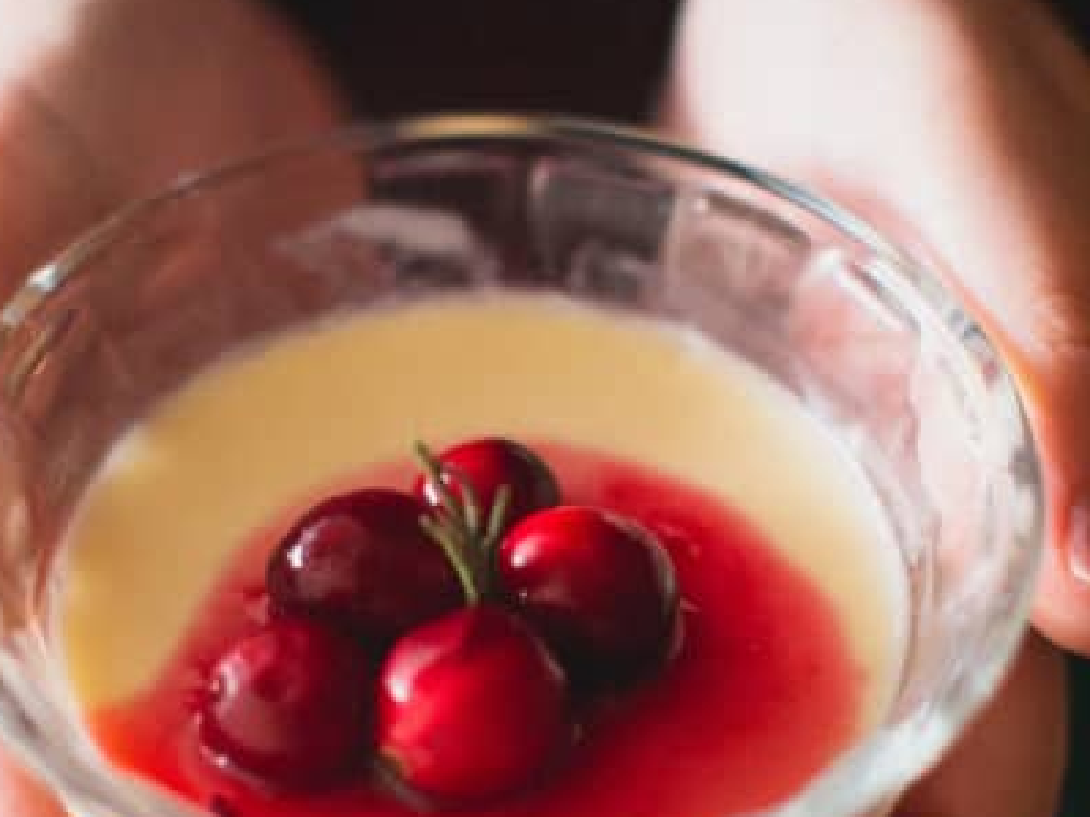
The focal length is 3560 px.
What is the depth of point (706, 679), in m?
0.33
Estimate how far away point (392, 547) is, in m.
0.32
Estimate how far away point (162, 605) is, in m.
0.34
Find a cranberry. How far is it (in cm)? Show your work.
Position in the image: (468, 706)
Edge pixels: (402, 782), (534, 635)
Span in pixels = √((534 − 402)² + (782 − 635)²) = 198 px
Real span ≈ 1.7 cm
Distance = focal length × real span ÷ span in pixels = 3560 × 1.7 ÷ 198 = 30.6 cm
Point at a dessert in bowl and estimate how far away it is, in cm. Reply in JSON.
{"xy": [482, 597], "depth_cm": 31.5}
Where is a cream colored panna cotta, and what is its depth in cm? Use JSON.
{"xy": [372, 433], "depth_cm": 35.6}
